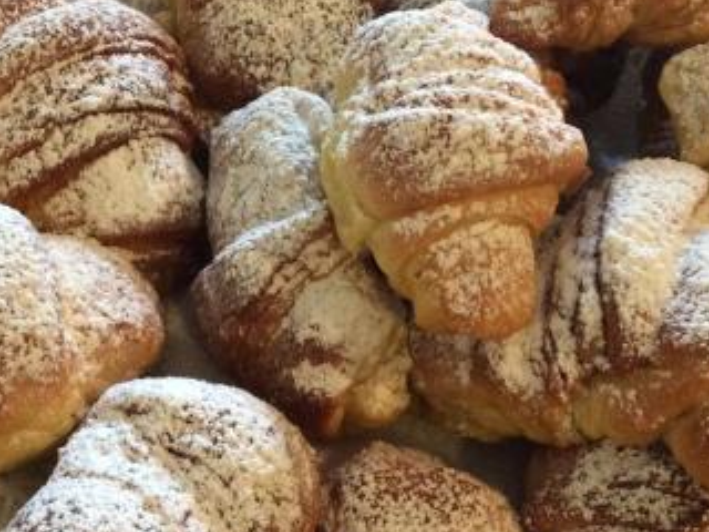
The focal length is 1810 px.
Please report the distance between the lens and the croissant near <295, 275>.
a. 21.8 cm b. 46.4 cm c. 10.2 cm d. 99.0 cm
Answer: b
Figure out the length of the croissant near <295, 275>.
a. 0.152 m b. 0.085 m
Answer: b
